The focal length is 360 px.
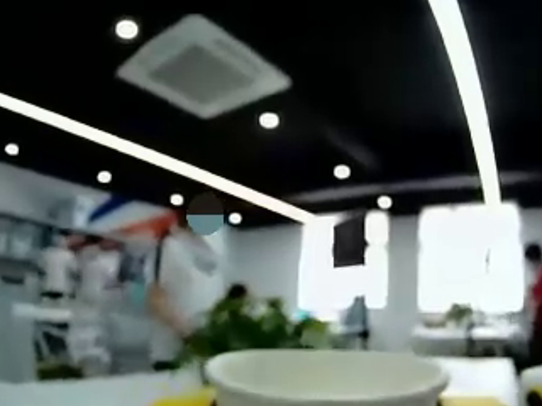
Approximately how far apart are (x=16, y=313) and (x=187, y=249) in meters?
1.744

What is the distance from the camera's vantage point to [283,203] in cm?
579.0

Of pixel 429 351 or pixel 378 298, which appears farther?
pixel 378 298

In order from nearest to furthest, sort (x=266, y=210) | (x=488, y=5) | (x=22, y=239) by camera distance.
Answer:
(x=488, y=5)
(x=22, y=239)
(x=266, y=210)

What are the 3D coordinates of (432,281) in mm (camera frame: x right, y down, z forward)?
(2371, 1137, 4845)

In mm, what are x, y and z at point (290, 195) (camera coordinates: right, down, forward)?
(316, -124, 5861)

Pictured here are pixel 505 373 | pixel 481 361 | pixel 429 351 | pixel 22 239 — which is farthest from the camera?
pixel 22 239

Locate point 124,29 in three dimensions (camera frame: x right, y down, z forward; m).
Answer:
(-0.939, -1.095, 1.947)

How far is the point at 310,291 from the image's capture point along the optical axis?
19.041ft

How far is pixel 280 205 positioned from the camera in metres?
5.753

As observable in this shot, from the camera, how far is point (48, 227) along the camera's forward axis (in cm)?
443.6

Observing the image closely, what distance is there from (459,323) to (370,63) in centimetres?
292.5

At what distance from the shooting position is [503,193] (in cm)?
458.6

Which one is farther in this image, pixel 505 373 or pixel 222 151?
pixel 222 151

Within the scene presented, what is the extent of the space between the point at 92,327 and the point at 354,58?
281.0 cm

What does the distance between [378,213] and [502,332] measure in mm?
3316

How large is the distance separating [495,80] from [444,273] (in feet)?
10.472

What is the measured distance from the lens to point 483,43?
2105mm

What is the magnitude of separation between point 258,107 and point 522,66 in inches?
95.52

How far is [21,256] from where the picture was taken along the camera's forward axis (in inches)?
157.03

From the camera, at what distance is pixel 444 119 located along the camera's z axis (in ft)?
10.369

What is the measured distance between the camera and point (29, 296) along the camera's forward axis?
155.66 inches

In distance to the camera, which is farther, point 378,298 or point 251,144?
point 378,298
